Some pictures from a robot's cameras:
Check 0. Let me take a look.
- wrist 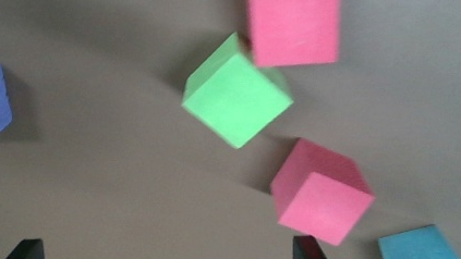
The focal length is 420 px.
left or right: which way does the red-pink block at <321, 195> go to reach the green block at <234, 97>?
Left
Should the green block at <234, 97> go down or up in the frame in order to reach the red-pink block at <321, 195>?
Down
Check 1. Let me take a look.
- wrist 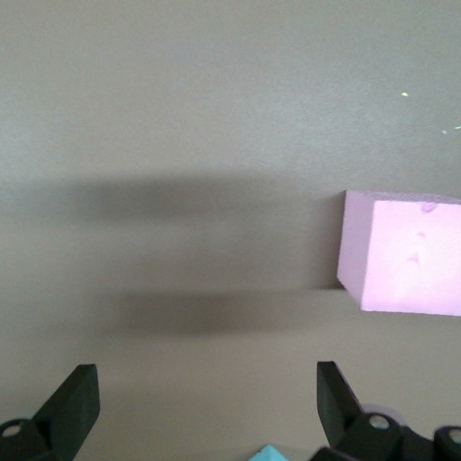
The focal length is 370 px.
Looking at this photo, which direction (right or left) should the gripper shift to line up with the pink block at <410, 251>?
Right
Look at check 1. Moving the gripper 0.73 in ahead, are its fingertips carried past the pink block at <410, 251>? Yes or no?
No
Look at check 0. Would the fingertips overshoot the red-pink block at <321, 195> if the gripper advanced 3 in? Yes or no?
No
